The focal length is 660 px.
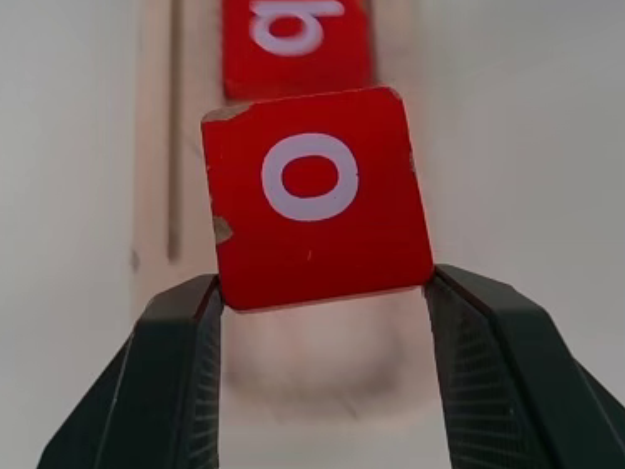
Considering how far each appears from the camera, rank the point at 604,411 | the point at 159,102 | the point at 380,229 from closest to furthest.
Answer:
the point at 604,411, the point at 380,229, the point at 159,102

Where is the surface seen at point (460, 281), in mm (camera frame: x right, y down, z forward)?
(20, 6, 91)

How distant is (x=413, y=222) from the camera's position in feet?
0.320

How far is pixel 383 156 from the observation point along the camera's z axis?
9.9cm

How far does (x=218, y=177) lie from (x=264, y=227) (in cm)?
1.1

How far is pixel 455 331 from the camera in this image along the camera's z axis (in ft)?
0.290

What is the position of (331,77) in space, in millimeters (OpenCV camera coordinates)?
(4, -31, 131)

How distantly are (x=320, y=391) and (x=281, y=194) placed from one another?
45 mm

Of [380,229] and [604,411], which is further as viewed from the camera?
[380,229]

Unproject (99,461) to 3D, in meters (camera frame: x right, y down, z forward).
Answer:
(-0.020, 0.021, 0.061)

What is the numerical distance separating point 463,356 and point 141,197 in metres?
0.084

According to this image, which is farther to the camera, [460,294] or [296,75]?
[296,75]

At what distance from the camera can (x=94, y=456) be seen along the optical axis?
61 millimetres

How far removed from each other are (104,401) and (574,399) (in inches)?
1.85

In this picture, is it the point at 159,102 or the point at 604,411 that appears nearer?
the point at 604,411

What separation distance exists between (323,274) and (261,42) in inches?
2.35

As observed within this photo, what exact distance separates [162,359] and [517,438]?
0.122 ft

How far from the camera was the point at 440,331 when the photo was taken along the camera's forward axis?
0.098 m

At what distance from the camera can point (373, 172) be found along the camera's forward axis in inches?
3.87

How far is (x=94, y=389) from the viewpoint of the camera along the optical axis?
68mm

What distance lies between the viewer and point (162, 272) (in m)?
0.136

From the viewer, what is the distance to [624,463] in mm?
61

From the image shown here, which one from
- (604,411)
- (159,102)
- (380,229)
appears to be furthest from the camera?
(159,102)
